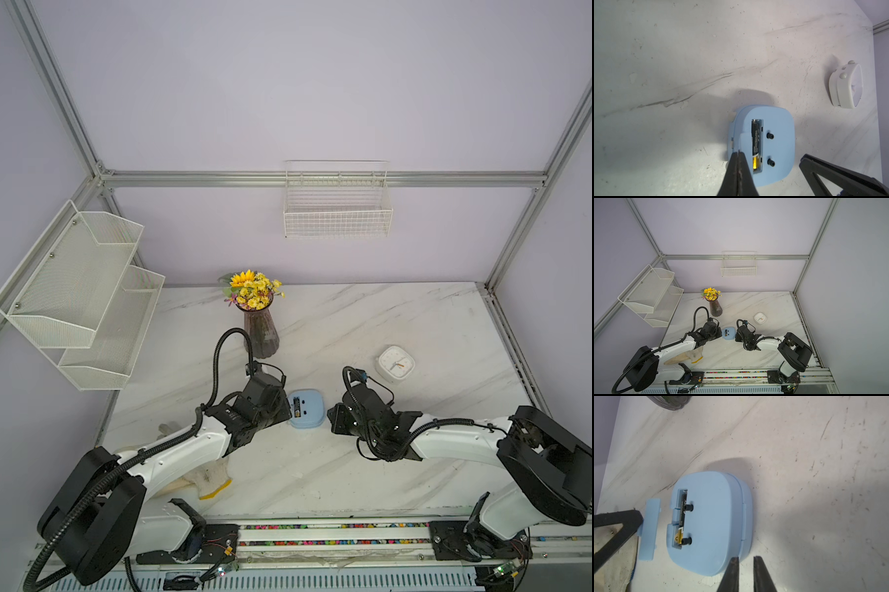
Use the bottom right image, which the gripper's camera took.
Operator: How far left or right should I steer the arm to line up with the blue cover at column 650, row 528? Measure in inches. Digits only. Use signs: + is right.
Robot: -3.8
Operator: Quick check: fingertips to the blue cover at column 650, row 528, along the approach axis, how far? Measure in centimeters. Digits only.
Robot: 4.0
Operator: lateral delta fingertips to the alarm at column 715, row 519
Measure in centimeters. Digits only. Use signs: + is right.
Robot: -2.6
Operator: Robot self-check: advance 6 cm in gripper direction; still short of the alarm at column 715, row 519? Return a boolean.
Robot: false
